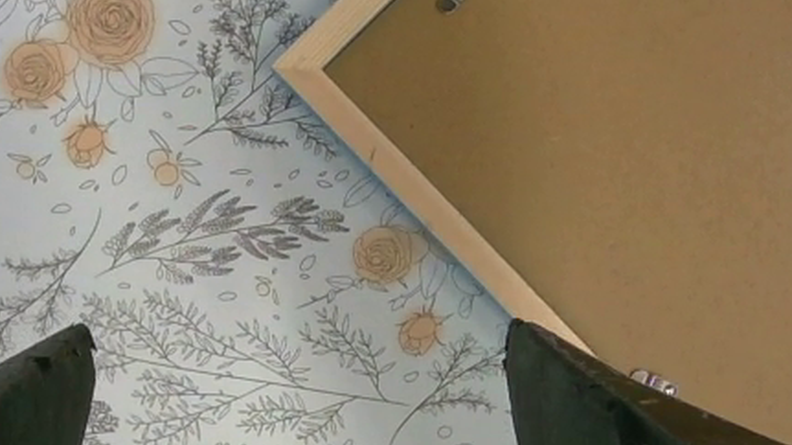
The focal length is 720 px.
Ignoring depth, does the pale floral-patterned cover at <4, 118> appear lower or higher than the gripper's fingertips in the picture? Higher.
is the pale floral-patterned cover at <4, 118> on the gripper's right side no
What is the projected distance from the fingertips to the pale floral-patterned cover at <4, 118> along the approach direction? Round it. Approx. 17 cm.
